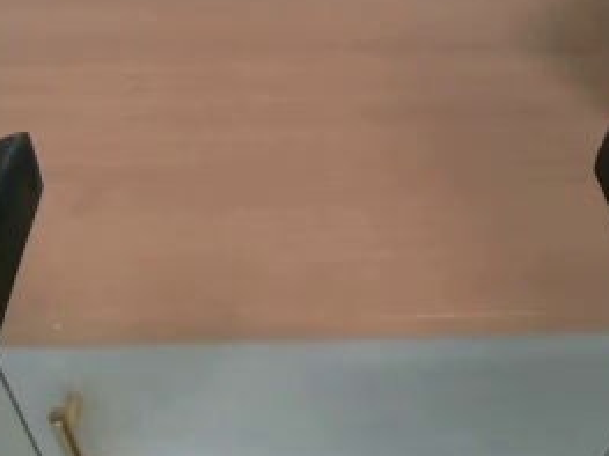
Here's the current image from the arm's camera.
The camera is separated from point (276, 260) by 0.430 metres.
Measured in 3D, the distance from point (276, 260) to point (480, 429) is 0.200 metres.
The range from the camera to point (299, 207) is 0.458 metres.
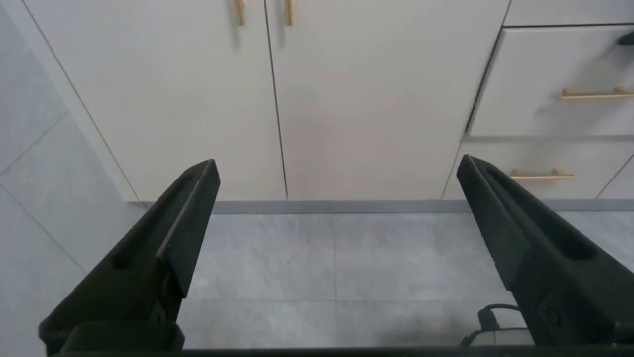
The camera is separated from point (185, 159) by 0.773 metres.
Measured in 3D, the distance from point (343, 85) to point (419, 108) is 0.177 metres.
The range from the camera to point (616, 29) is 0.584 metres.
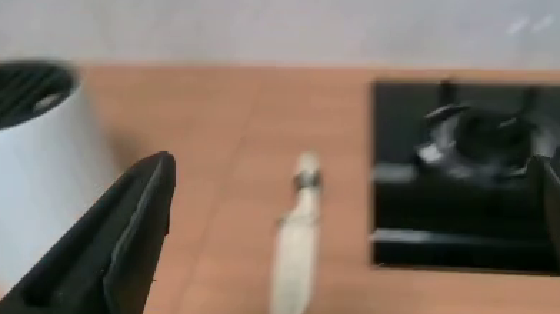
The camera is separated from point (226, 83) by 0.816 metres.
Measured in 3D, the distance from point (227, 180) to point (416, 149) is 0.264 metres.
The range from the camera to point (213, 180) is 0.628 metres.
